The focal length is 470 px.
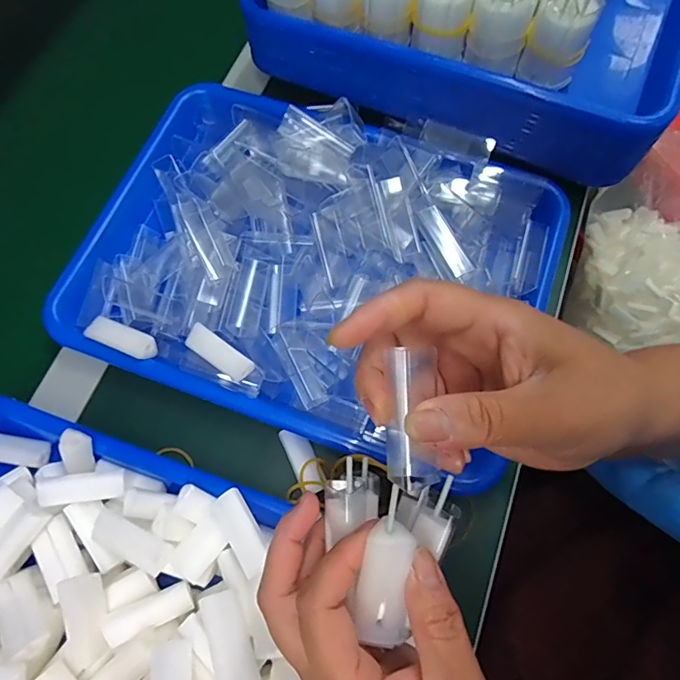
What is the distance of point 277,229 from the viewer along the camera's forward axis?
0.364 metres

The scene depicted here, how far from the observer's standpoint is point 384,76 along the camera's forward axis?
0.361m

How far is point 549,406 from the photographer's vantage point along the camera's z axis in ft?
0.566

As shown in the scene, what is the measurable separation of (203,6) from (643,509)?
72.7 centimetres

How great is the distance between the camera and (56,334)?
1.085 feet

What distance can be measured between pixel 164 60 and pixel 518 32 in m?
0.525

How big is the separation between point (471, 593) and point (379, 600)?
128 millimetres

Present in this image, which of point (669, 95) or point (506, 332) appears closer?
point (506, 332)

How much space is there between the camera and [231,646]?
0.768 feet

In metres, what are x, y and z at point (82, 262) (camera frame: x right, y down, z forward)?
(-0.189, -0.057, 0.347)

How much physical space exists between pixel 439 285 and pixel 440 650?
13.8 centimetres

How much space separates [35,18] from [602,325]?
37.38 inches

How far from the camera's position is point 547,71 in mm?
341

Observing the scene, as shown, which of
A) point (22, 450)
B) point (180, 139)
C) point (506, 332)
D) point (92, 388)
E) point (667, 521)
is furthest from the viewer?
point (180, 139)

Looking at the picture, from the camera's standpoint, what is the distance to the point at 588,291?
80.9 centimetres

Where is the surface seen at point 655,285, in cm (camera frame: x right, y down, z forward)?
(50.8, -8.8, 76.3)

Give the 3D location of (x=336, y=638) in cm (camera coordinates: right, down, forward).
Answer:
(-0.1, 10.8, 17.2)

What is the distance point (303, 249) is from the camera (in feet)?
1.176

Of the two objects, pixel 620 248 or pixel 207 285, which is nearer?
pixel 207 285

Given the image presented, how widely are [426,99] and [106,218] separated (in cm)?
26.1

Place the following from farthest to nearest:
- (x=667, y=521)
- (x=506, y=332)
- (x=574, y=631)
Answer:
(x=574, y=631), (x=667, y=521), (x=506, y=332)

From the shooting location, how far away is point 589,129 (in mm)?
323
